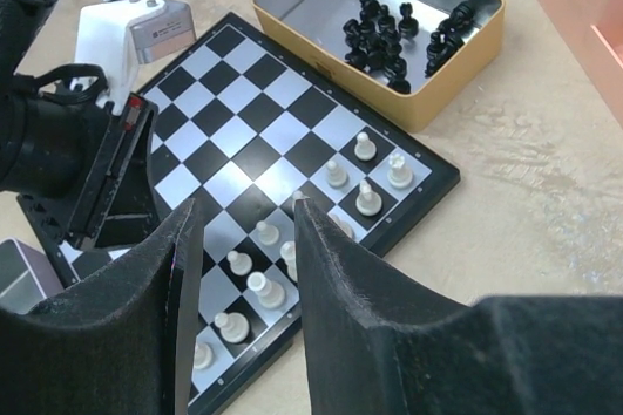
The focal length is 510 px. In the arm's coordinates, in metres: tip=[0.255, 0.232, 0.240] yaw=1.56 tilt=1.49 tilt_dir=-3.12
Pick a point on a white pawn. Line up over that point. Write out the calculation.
White pawn: at (266, 288)
Going straight down, the gripper lands at: (370, 366)
Error right in the picture ≈ -0.054 m
Error up in the picture ≈ 0.043 m
Picture right, in the arm's axes = (cos(yaw), sin(yaw)) = (cos(1.56), sin(1.56)) = (0.011, 1.000)
Picture up, in the arm's axes = (-sin(yaw), cos(yaw)) = (-1.000, 0.011)
Move = error right · picture right + error up · picture up = -0.054 · (0.011, 1.000) + 0.043 · (-1.000, 0.011) = (-0.044, -0.054) m
Goal = tip + move = (0.255, 0.232) + (-0.044, -0.054) = (0.211, 0.178) m
Length of the move = √((-0.044)² + (-0.054)²) = 0.070 m
Lined up before the move (within 0.02 m)? 0.070 ≥ 0.02, so no
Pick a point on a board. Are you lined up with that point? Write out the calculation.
Board: at (259, 120)
Going straight down, the gripper lands at: (370, 366)
Error right in the picture ≈ -0.066 m
Error up in the picture ≈ 0.199 m
Picture right, in the arm's axes = (cos(yaw), sin(yaw)) = (cos(1.56), sin(1.56)) = (0.011, 1.000)
Picture up, in the arm's axes = (-sin(yaw), cos(yaw)) = (-1.000, 0.011)
Move = error right · picture right + error up · picture up = -0.066 · (0.011, 1.000) + 0.199 · (-1.000, 0.011) = (-0.200, -0.064) m
Goal = tip + move = (0.255, 0.232) + (-0.200, -0.064) = (0.055, 0.168) m
Length of the move = √((-0.200)² + (-0.064)²) = 0.210 m
Lined up (within 0.02 m)? 0.210 ≥ 0.02, so no
